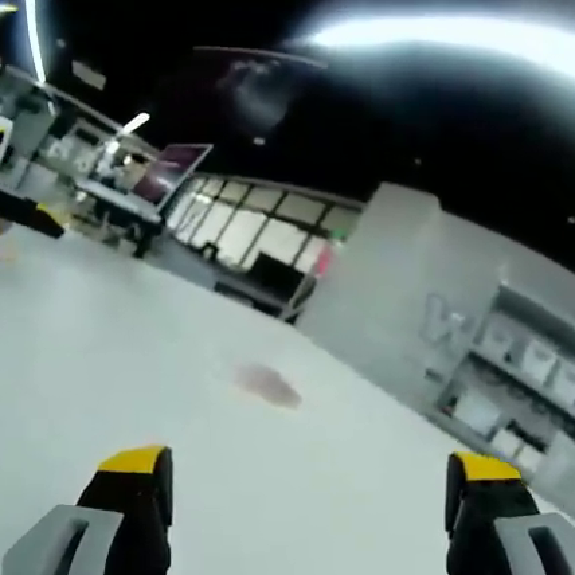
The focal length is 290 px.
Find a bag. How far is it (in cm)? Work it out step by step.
Location: (266, 383)
Opposite edges: (239, 370), (300, 400)
Span in the image = sqrt((300 - 239)^2 + (400 - 370)^2) = 68 px
True span ≈ 10.8 cm
Distance = focal length * true span / span in the image = 290 * 10.8 / 68 = 46.1 cm
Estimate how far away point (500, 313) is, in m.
2.169
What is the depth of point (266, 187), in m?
4.681
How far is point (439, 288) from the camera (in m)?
2.597
